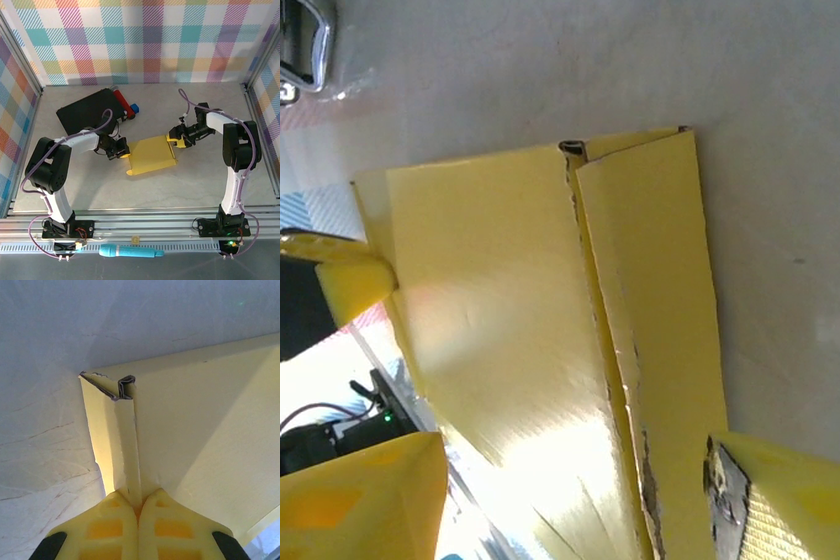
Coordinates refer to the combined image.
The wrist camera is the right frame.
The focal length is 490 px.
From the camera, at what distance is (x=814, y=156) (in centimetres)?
8.5

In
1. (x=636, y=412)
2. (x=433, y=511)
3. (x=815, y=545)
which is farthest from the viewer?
(x=636, y=412)

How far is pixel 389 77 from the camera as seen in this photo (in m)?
0.24

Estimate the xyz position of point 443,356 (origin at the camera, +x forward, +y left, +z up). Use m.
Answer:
(0.236, 0.056, -0.037)

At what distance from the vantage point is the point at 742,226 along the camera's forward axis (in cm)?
10.3

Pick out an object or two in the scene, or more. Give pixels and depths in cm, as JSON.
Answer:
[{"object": "metal handle", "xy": [328, 34], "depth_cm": 28.2}]

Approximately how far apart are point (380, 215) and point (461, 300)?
0.09m

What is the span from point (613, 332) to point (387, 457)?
5.2 centimetres

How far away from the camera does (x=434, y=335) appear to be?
237mm

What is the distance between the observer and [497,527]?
1.259 feet

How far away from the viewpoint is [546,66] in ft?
0.45

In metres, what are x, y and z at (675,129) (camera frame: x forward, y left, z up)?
(0.105, -0.025, 0.033)

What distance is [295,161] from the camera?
598mm

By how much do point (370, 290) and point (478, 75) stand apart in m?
0.13

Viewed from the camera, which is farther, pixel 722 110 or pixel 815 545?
pixel 722 110

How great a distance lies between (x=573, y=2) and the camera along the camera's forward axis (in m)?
0.12

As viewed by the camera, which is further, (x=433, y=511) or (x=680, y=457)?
(x=680, y=457)

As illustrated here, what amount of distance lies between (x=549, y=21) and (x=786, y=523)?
0.13 meters
